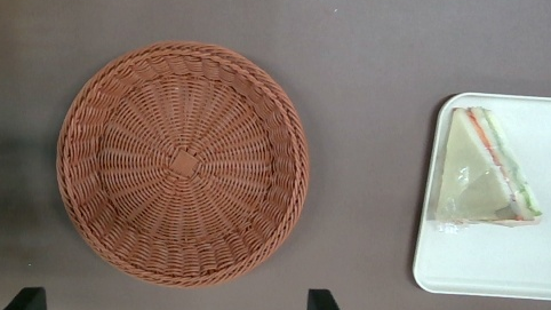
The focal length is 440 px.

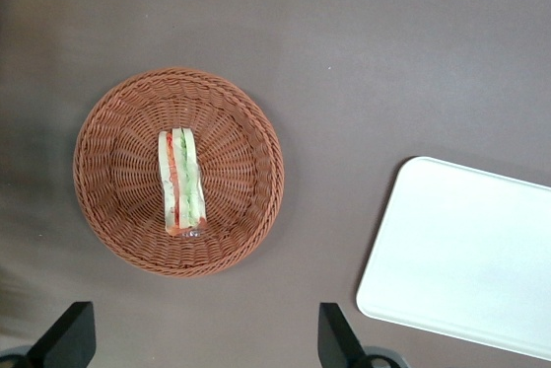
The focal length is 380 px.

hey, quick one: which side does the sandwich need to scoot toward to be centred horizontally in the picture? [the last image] right
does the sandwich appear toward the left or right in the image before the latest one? right
